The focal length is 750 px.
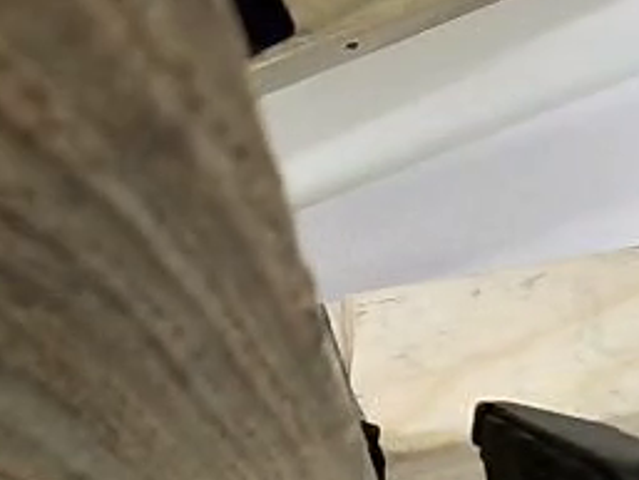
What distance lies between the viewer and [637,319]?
14.4cm

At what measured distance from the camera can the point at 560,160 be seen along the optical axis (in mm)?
217

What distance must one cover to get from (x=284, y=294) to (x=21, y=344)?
2.0 centimetres

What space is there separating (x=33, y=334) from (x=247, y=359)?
0.016 m

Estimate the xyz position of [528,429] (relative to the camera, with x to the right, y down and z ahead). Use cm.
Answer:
(2.4, 2.2, 8.7)

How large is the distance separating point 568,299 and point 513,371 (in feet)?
0.067

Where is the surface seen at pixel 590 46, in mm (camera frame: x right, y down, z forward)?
(81, -56, 251)

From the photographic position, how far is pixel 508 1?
27.1 centimetres

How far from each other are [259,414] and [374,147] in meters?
0.174

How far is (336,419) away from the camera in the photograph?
0.217 ft

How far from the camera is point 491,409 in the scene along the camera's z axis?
3.85 inches

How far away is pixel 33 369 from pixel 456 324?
0.104 m

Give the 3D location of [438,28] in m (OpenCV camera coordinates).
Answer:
(0.037, -0.066, 0.264)

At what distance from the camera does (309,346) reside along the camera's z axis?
6.1cm

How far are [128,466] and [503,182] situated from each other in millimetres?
169

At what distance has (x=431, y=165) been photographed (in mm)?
221

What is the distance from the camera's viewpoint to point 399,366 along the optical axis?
0.140 meters

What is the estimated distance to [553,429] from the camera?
8.5 cm
